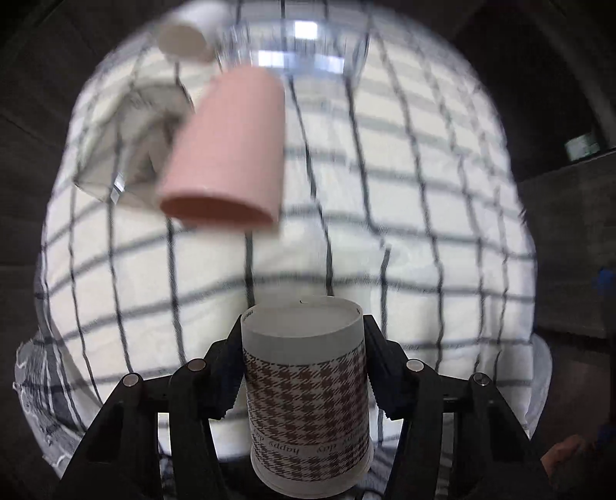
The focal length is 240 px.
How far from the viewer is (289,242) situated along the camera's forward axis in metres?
0.15

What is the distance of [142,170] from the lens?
0.437 ft

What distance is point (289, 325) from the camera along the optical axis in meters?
0.08

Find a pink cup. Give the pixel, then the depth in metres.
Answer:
(231, 154), 0.091 metres

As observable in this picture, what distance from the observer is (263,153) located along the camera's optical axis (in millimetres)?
105

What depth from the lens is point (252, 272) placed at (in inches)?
5.85

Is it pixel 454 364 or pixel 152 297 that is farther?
pixel 454 364

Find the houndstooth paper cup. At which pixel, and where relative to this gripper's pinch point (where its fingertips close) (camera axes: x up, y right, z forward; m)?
[308, 400], offset (-0.014, 0.001, -0.059)

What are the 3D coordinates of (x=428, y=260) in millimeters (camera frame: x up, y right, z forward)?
(1, 96, 168)

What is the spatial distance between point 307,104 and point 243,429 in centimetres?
25.8

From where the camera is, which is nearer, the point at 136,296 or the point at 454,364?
the point at 136,296

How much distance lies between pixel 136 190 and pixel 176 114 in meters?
0.07

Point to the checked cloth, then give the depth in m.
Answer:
[404,215], 0.167 m

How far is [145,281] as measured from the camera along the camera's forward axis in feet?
0.45

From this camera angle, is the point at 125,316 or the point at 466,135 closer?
the point at 125,316

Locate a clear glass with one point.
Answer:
(127,154)

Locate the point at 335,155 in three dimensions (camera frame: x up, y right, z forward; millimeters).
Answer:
(78, 22, 162)

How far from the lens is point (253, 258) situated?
14.9 cm

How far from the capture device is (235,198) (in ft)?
0.30

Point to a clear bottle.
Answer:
(300, 54)

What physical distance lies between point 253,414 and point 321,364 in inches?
1.57

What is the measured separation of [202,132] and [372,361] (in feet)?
0.40
